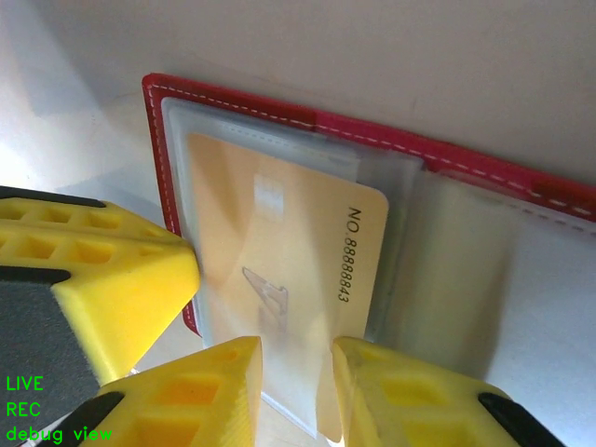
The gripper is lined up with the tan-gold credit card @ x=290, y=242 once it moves 0 cm left and 3 cm up.
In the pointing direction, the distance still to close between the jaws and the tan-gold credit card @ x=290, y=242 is 1 cm.
